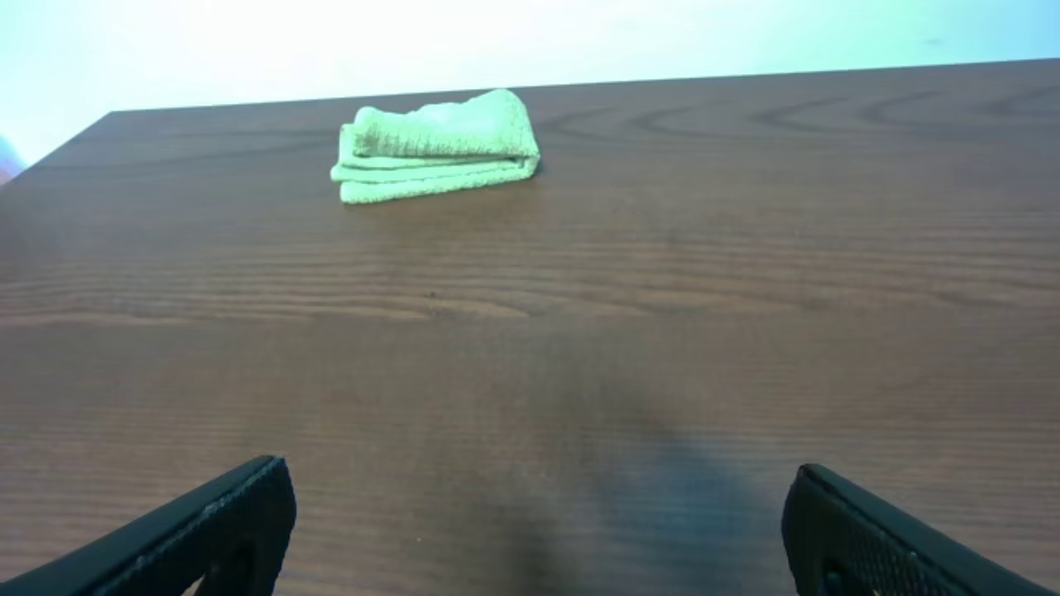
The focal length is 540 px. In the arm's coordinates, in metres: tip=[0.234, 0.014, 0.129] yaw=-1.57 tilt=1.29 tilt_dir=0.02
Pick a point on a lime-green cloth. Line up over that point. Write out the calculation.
Lime-green cloth: pixel (448, 148)
Spot straight below the gripper: below the picture
Error right in the picture: about -0.075 m
Error up in the picture: about 0.340 m
Picture right, in the arm's axes = (cos(yaw), sin(yaw)) = (cos(-1.57), sin(-1.57)) = (0.001, -1.000)
Picture up, in the arm's axes = (-sin(yaw), cos(yaw)) = (1.000, 0.001)
Move = error right * picture right + error up * picture up = -0.075 * (0.001, -1.000) + 0.340 * (1.000, 0.001) = (0.340, 0.075) m
Target = tip + move = (0.234, 0.014) + (0.340, 0.075) = (0.574, 0.089) m
Length of the move = sqrt(0.340^2 + 0.075^2) = 0.348 m
Lined up before the move (within 0.02 m)? 0.348 >= 0.02, so no
